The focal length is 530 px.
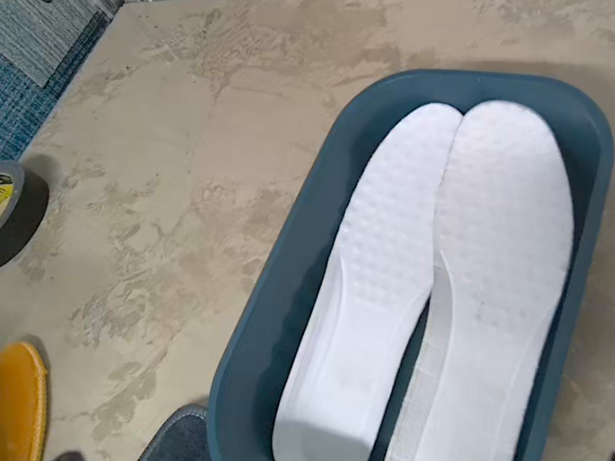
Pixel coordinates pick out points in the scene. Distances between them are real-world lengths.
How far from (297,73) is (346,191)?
0.576ft

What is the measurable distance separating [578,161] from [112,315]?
0.364 metres

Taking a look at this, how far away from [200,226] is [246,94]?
132 mm

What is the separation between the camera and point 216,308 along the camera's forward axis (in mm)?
405

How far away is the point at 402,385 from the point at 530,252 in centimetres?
10.2

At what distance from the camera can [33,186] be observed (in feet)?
1.833

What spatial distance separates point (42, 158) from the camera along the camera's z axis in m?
0.615

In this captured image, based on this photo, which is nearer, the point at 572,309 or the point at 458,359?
the point at 572,309

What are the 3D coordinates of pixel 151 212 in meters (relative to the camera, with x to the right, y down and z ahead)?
(-0.137, -0.017, 0.487)

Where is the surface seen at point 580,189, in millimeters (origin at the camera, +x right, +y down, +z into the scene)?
(155, -22, 287)

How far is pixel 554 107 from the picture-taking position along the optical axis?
0.927 ft

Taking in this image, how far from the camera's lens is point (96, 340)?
44.6cm

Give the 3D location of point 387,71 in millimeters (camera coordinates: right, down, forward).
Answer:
(69, -126, 433)

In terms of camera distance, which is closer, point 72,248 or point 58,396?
point 58,396

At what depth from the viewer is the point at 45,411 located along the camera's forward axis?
1.416 feet

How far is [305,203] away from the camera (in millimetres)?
330

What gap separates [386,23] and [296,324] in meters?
0.269

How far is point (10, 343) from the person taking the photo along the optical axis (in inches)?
19.39

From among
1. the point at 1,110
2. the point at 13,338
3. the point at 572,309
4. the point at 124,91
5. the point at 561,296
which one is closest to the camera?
the point at 572,309

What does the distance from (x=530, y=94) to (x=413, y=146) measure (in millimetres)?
80

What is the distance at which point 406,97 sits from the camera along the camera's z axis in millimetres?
339

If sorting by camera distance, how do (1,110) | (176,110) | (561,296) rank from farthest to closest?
(1,110)
(176,110)
(561,296)

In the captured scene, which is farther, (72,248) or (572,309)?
(72,248)
